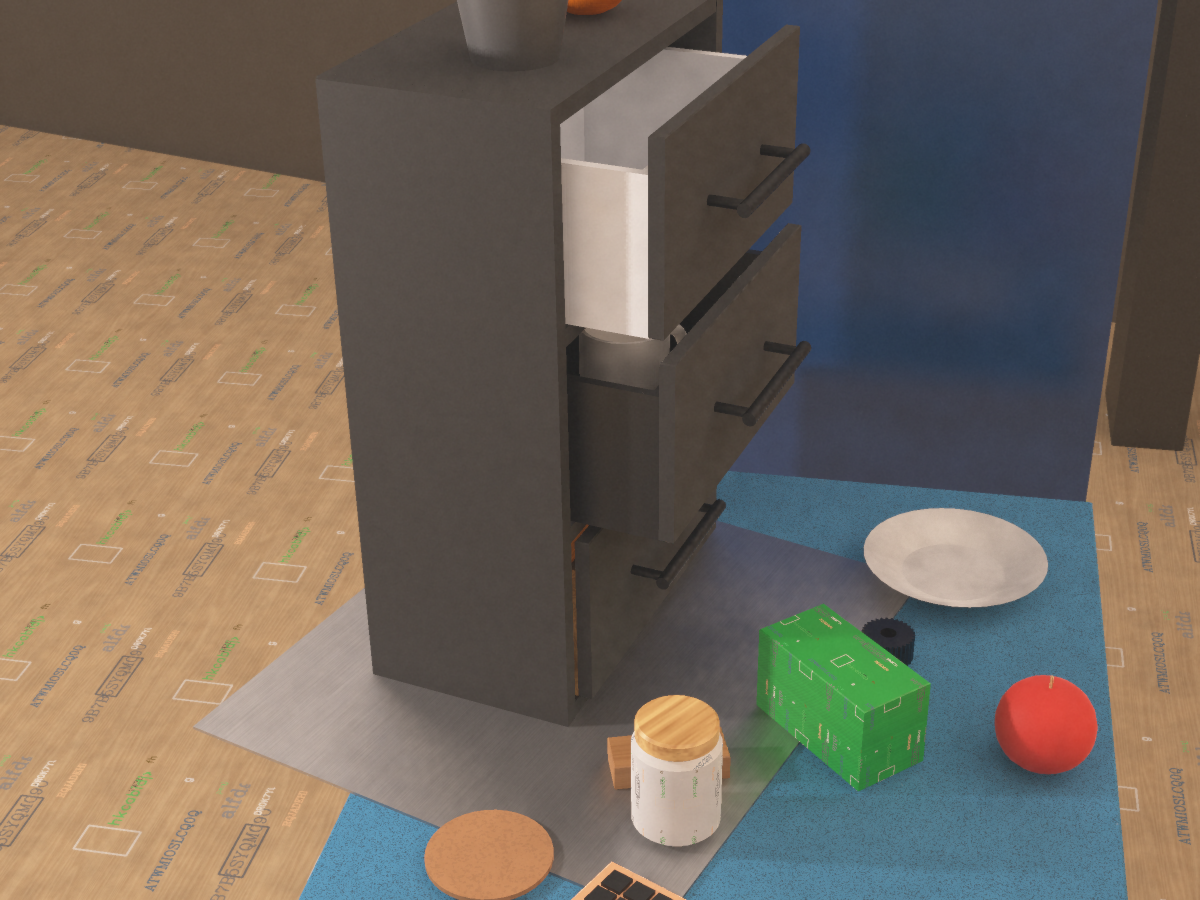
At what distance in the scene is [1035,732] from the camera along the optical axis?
128.5 centimetres

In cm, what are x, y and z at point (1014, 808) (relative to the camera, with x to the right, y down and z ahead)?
(30.7, 26.5, 128.9)

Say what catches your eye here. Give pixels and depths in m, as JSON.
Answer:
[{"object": "jar", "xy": [676, 770], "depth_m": 1.214}, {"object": "coaster", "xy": [489, 856], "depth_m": 1.243}]

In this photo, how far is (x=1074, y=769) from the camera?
1327mm

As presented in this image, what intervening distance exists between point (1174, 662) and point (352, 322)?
2146 millimetres

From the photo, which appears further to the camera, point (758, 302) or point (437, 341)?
point (758, 302)

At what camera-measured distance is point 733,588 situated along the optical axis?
5.057 ft

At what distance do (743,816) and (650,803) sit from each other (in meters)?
0.09

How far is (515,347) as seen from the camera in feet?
4.02

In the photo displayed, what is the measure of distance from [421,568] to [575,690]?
0.516ft

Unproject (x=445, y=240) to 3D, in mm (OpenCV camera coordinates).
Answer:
(-107, -145, 1208)

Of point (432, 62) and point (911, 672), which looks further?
point (911, 672)

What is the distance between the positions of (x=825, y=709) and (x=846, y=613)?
0.21 meters

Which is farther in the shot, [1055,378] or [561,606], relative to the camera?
[1055,378]

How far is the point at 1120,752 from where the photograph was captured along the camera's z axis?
2805mm

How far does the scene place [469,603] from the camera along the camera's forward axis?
1358 millimetres

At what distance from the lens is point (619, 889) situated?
3.918 feet

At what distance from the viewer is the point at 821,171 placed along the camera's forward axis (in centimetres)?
170.9
